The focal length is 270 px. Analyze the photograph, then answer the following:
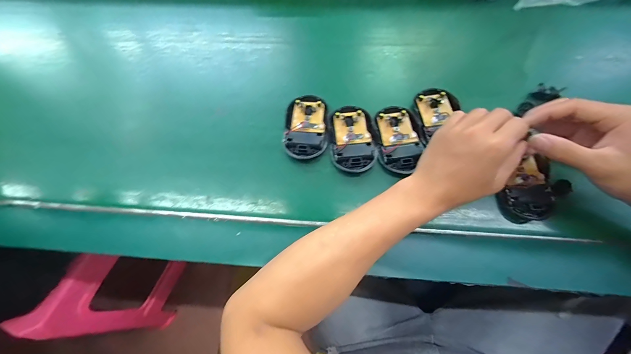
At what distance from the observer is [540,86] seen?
1.168ft

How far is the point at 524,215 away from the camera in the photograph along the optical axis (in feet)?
1.018

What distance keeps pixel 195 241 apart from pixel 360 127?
0.839ft

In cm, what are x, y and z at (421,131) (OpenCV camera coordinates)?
(13.9, -6.1, 35.1)

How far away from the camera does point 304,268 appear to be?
0.257 m

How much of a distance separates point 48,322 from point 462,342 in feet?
2.750

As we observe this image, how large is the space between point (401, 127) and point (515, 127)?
126 millimetres

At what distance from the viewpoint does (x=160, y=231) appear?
33.2 centimetres

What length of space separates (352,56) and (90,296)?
0.851m

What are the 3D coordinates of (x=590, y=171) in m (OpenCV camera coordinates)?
(0.266, -0.005, 0.258)

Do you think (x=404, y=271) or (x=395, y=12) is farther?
(x=395, y=12)

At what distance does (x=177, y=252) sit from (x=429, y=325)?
0.415 metres

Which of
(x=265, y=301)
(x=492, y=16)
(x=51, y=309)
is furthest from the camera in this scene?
(x=51, y=309)

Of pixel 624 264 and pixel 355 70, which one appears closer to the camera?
pixel 624 264

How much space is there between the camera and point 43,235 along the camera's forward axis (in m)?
0.333

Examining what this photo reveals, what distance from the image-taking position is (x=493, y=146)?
0.810ft

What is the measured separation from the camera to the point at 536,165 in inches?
12.84

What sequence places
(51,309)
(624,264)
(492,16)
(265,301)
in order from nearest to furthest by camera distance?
(265,301) → (624,264) → (492,16) → (51,309)

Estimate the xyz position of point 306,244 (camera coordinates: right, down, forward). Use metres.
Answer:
(-0.010, 0.069, 0.272)

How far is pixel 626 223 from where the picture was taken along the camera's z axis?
0.995 feet

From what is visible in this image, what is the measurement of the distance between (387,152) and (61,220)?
0.424 m

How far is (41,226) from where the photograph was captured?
337mm

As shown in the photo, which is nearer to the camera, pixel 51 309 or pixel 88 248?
pixel 88 248
